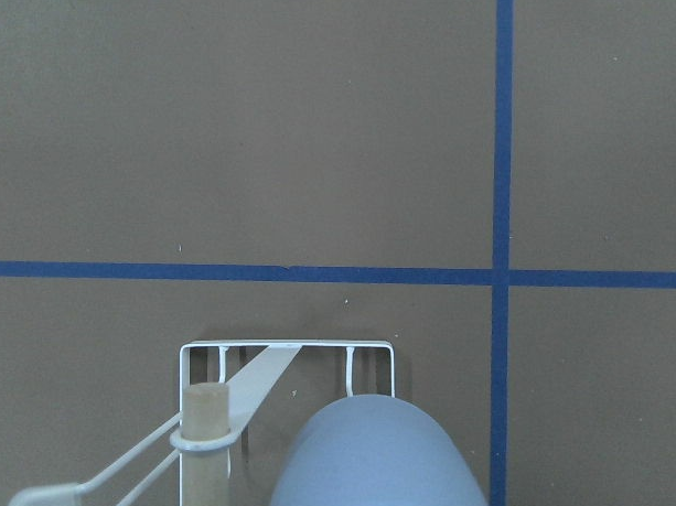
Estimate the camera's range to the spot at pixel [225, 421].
approximately 0.153 meters
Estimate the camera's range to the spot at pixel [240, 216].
approximately 0.329 meters
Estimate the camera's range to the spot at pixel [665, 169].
approximately 0.311 meters
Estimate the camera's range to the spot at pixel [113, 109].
approximately 0.336 meters
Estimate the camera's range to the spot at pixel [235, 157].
approximately 0.330 meters
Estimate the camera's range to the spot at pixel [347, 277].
approximately 0.324 meters
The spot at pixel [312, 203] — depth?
approximately 0.326 meters
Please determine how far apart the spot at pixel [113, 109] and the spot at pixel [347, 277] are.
approximately 0.188 meters
